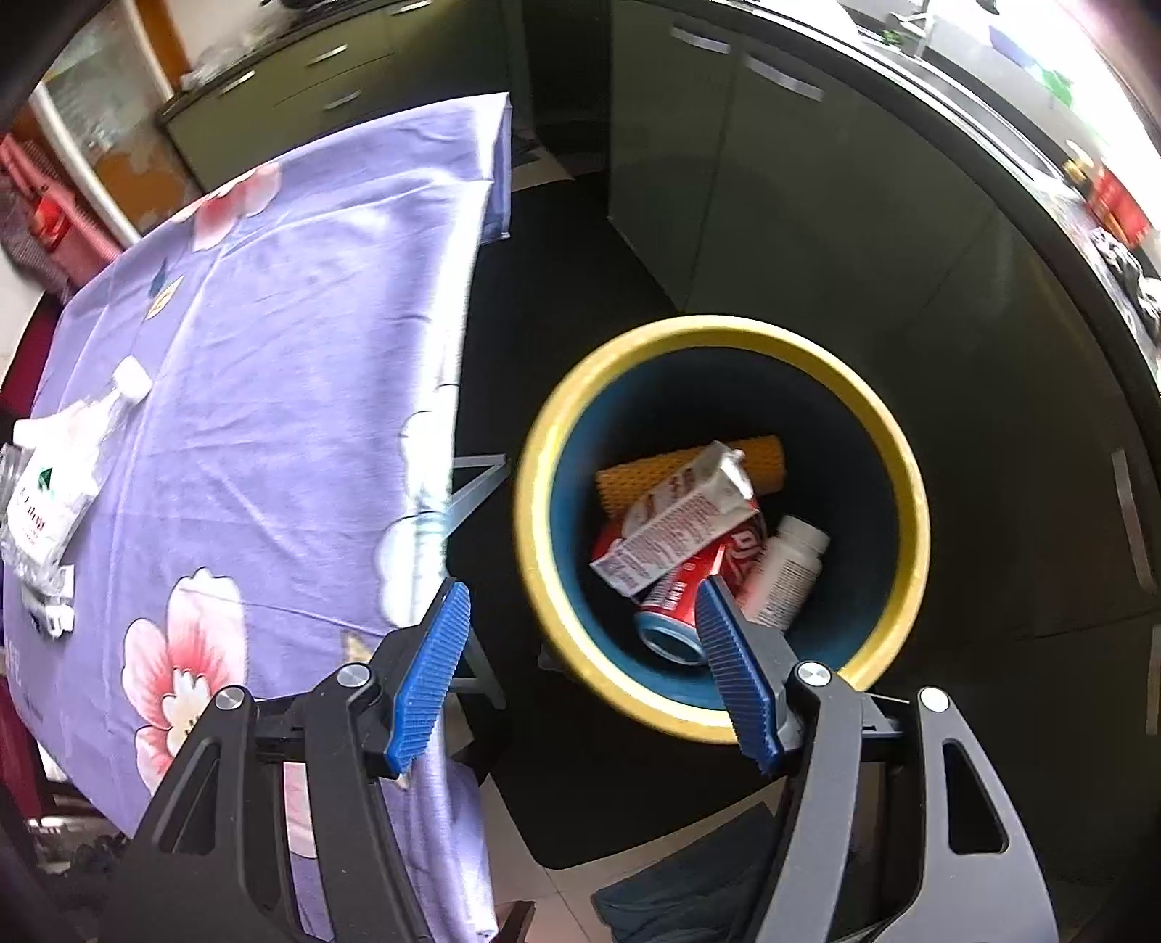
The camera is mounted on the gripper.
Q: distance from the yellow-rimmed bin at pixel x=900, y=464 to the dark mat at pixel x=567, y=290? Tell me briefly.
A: Estimated: 0.992 m.
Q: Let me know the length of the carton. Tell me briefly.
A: That's around 0.119 m.
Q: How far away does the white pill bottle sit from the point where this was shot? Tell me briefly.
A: Looks like 0.280 m.
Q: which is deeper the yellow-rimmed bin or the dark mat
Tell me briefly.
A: Farther: the dark mat
